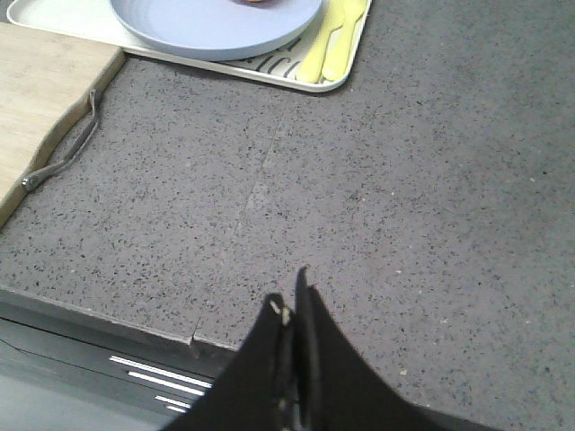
Input: Estimate how far from the lens point (501, 167) is.
a) 266 mm
b) 385 mm
Output: b
Input: Need the closer of point (251, 289) and point (432, 103) to the camera.
a) point (432, 103)
b) point (251, 289)
Output: b
Input: Along the viewing direction, how far away is point (561, 385)?
a) 485 mm
b) 285 mm
Output: b
Input: Would you say point (368, 265) sits under 200 mm away from the camera?
a) No
b) Yes
Output: a
